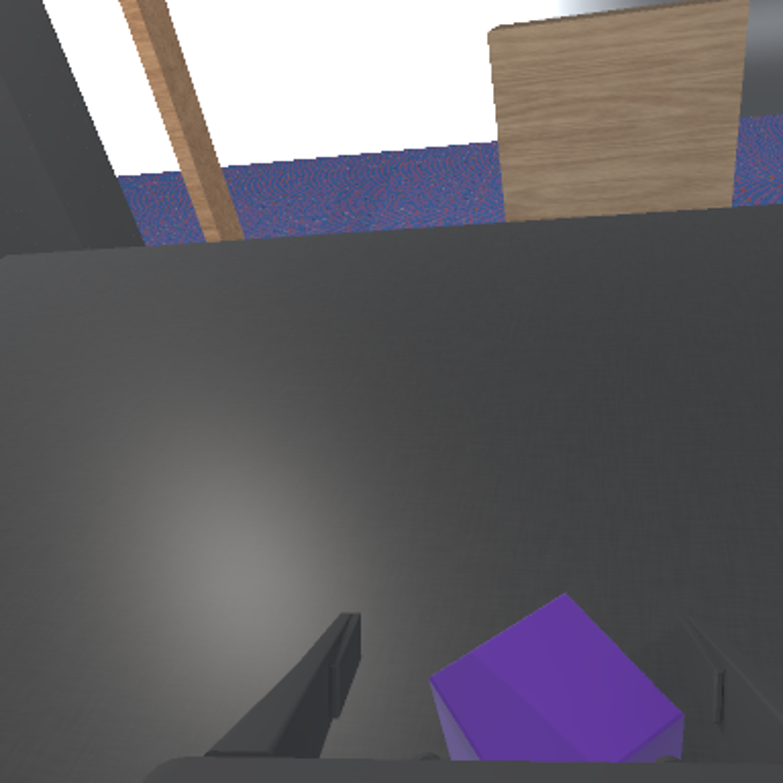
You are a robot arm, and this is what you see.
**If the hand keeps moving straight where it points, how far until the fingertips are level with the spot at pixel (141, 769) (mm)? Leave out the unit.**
34

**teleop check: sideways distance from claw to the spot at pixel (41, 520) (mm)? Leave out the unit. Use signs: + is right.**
-215

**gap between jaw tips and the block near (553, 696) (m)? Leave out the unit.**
0.016

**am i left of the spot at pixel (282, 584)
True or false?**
false

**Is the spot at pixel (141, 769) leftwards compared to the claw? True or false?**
true

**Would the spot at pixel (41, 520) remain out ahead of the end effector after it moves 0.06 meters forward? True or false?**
true

